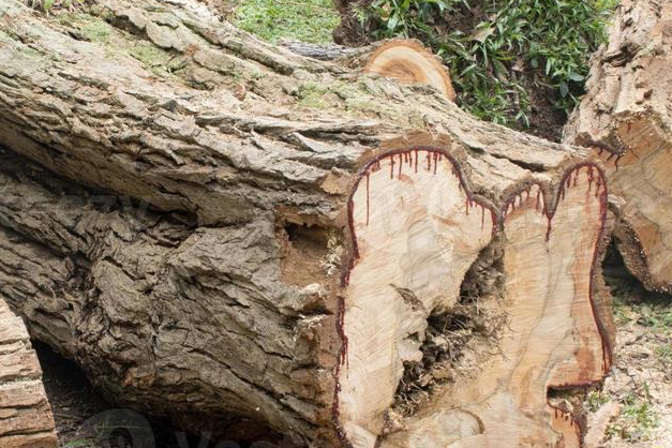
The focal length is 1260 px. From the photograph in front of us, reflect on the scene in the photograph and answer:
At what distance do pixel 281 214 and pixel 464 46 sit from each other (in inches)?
122

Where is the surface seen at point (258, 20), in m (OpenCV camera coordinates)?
(-0.52, -1.36, 8.46)

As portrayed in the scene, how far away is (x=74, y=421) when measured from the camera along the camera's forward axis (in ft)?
14.5

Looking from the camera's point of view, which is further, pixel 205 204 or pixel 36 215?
pixel 36 215

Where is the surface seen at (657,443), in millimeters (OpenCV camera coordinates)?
(1071, 738, 4380)

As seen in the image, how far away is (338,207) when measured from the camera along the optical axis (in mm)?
3395

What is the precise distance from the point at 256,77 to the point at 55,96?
2.34 ft

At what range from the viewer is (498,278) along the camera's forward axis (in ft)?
12.8

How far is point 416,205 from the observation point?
3.58 metres

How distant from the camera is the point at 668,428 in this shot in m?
4.47

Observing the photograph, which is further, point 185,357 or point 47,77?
point 47,77

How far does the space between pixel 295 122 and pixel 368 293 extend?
0.58 m

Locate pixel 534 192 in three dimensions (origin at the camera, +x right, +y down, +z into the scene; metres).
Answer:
(0.58, -0.09, 3.85)

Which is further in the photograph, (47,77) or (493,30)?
(493,30)

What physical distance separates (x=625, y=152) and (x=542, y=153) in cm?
121

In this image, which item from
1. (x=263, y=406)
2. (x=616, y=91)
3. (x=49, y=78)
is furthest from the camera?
(x=616, y=91)

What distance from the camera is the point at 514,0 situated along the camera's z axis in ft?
21.5

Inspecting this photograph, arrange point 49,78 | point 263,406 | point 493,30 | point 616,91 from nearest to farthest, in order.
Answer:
point 263,406 < point 49,78 < point 616,91 < point 493,30

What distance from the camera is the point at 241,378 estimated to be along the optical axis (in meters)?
3.57

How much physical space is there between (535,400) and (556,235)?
504 millimetres

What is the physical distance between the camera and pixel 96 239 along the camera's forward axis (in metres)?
4.28

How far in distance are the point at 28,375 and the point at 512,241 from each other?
149 centimetres

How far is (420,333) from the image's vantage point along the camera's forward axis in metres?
3.66
